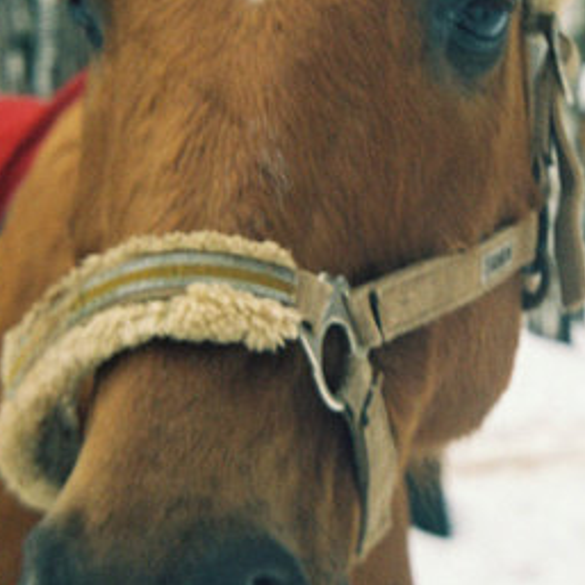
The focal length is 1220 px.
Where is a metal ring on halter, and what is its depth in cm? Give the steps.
Pixel: (351, 356)
Edges: (326, 274), (353, 417)
Span in pixels = √((353 - 326)² + (417 - 274)²) = 146 px
True span ≈ 6.7 cm
Depth = focal length · true span / span in pixels = 1220 · 6.7 / 146 = 56.0 cm
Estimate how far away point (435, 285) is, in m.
0.625
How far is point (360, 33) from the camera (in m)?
0.578
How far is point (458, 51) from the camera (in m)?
0.634
